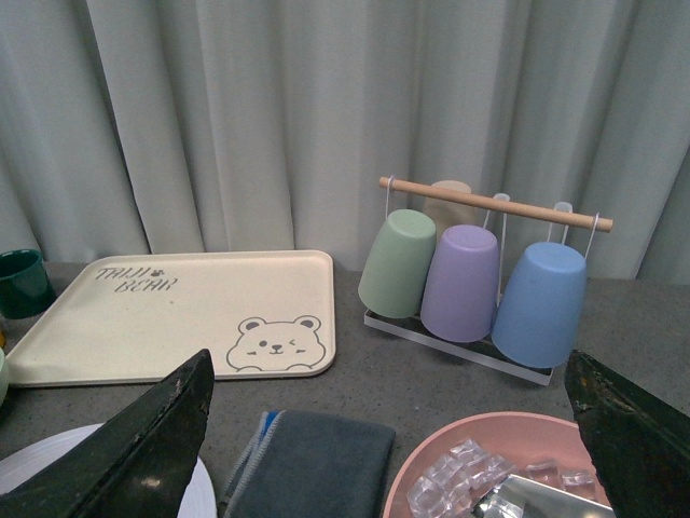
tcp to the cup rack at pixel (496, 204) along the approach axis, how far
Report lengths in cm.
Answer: The remaining forward travel before the fingers are even with the cup rack at pixel (496, 204) is 36.4 cm.
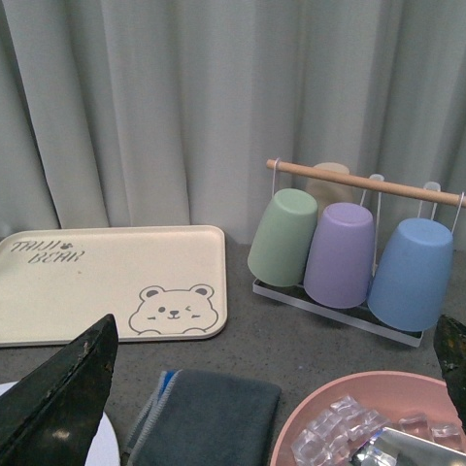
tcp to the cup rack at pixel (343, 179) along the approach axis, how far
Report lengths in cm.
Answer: The remaining forward travel before the fingers are even with the cup rack at pixel (343, 179) is 38.3 cm.
